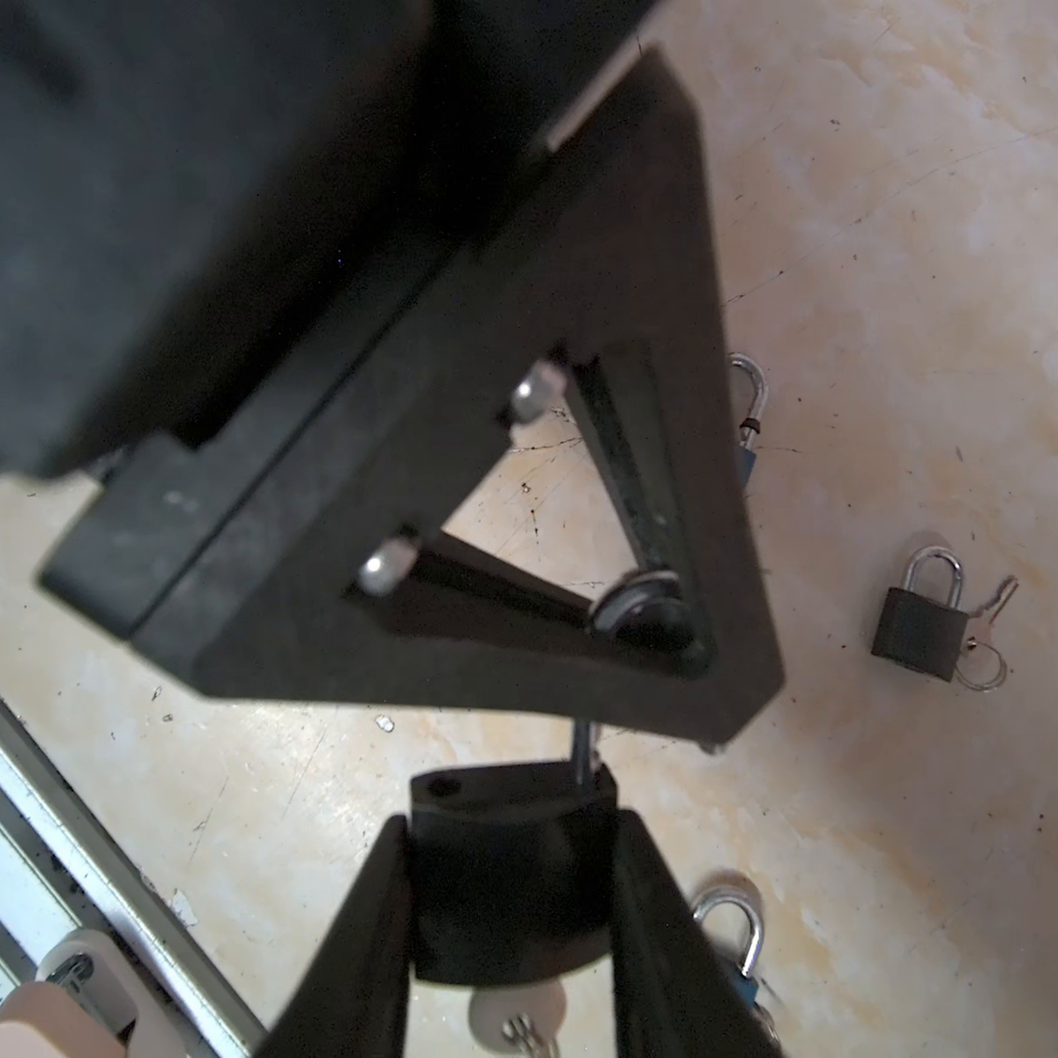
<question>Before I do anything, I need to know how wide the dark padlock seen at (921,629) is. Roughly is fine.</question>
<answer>About 3 centimetres</answer>
